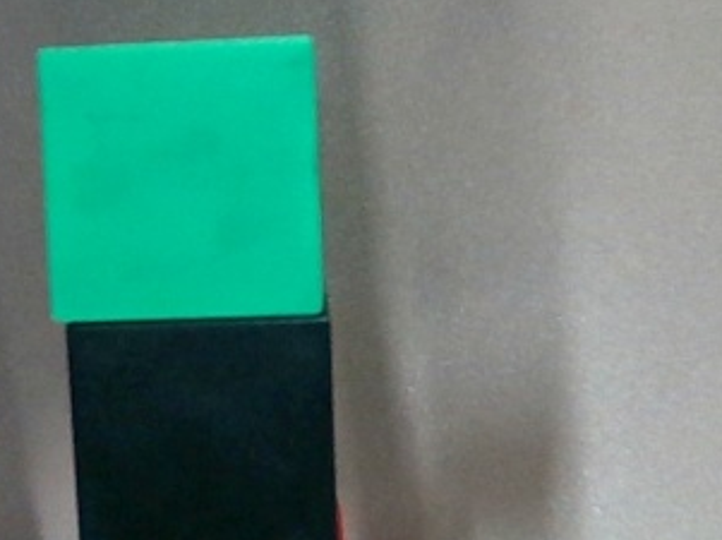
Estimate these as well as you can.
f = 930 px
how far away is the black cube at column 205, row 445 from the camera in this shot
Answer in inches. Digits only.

4.4

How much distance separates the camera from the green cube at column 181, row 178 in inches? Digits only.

4.3

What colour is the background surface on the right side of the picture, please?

Brownish grey

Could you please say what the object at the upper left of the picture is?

A green block

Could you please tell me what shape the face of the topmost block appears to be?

It appears to be roughly square.

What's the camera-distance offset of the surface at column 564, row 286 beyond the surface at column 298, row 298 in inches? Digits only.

1.6

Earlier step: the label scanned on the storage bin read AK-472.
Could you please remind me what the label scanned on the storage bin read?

AK-472

